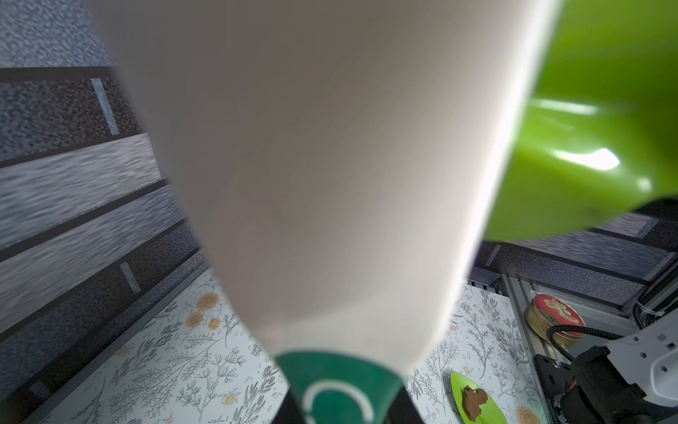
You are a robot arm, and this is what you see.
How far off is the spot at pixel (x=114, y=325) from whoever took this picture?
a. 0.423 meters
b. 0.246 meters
a
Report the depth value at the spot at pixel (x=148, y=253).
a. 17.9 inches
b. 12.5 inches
a
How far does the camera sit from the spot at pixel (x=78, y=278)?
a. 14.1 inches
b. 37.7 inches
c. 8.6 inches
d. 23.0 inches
a
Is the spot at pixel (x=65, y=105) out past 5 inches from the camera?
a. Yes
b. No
a
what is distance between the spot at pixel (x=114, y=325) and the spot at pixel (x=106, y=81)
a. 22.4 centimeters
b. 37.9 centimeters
b
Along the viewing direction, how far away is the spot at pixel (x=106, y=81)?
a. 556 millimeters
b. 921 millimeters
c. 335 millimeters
c
